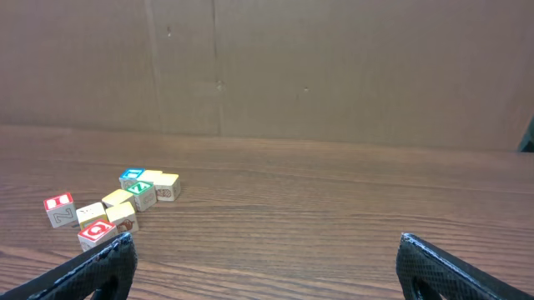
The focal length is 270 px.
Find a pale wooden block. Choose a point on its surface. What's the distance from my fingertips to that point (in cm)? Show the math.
Where the fingertips would meet: pixel (263, 248), depth: about 9.5 cm
Pale wooden block: pixel (60, 207), depth: about 35.7 cm
Ahead = object depth - fingertip depth = 35.7 - 9.5 = 26.2 cm
Right of the fingertips: about -27.1 cm
Down from the fingertips: about 4.4 cm
Straight-line distance = sqrt(ahead^2 + right^2 + down^2) = sqrt(26.2^2 + (-27.1)^2 + 4.4^2) = 38.0 cm
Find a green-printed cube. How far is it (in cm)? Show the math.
Pixel: (143, 191)
Edges: (137, 183), (150, 206)
Size in the image = sqrt((150 - 137)^2 + (206 - 183)^2) = 26 px
Physical size: about 4.0 cm
Depth = focal length * physical size / size in the image = 270 * 4.0 / 26 = 41.5 cm
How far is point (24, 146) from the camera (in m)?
0.59
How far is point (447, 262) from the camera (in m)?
0.07
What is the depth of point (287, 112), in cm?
61.3
